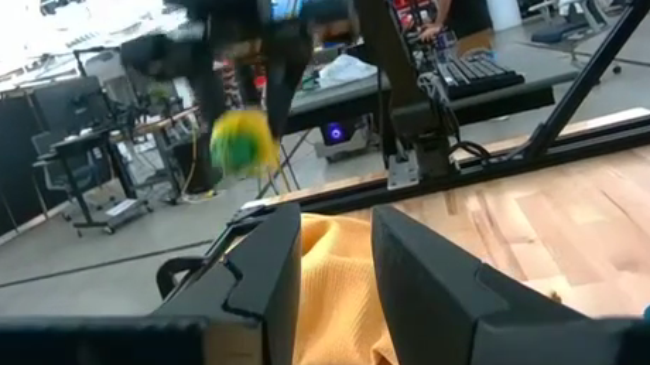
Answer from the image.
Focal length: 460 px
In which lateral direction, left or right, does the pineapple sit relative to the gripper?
I'm going with left.
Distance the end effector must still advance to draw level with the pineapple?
22.7 cm along the approach axis.
